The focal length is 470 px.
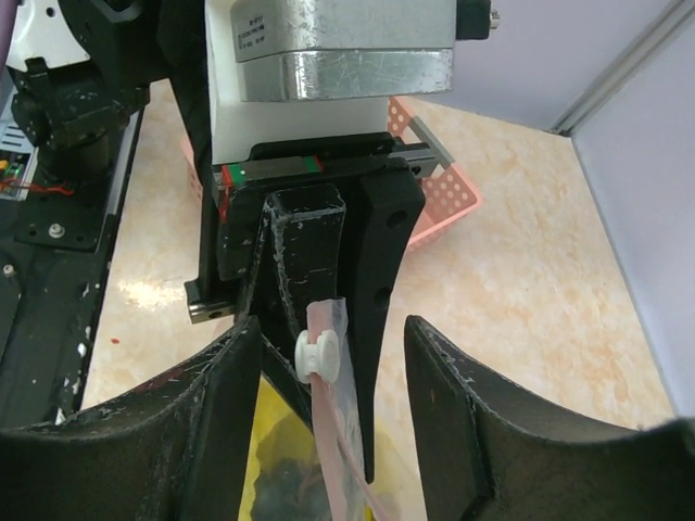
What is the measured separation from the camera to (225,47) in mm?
120

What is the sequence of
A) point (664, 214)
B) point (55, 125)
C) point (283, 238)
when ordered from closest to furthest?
point (283, 238) < point (55, 125) < point (664, 214)

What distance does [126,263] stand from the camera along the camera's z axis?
0.467 m

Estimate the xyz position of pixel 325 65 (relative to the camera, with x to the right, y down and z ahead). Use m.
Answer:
(-0.004, -0.039, 0.093)

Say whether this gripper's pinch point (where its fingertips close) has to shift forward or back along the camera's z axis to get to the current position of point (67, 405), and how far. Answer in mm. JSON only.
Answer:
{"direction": "forward", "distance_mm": 241}

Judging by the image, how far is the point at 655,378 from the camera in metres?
0.639

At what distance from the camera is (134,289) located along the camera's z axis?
45.7 centimetres

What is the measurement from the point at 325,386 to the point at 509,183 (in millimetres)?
652

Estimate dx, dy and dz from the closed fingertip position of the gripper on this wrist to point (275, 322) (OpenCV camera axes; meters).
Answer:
(-0.022, 0.002, 0.026)

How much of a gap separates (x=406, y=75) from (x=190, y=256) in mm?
433

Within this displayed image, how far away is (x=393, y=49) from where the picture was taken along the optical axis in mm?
97

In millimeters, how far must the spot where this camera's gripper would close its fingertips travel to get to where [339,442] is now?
46

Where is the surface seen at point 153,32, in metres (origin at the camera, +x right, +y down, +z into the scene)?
(-0.086, -0.102, 0.208)

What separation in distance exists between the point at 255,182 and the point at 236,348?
0.046 metres

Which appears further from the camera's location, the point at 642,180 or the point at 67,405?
the point at 642,180

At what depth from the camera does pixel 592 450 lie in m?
0.041

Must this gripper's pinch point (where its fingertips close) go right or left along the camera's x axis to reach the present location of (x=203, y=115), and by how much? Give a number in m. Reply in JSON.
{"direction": "left", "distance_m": 0.052}

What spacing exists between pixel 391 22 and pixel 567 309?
2.076ft

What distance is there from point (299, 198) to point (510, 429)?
0.087 m

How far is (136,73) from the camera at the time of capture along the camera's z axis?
0.715 ft

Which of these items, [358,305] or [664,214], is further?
[664,214]

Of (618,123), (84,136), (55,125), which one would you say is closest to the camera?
(55,125)

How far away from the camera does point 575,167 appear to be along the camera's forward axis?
0.817 metres

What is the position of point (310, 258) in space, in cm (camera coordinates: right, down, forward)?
(-1.1, 0.0, 14.2)

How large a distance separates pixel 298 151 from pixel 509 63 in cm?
75.9

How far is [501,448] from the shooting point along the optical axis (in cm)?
6.4

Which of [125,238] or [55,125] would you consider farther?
[125,238]
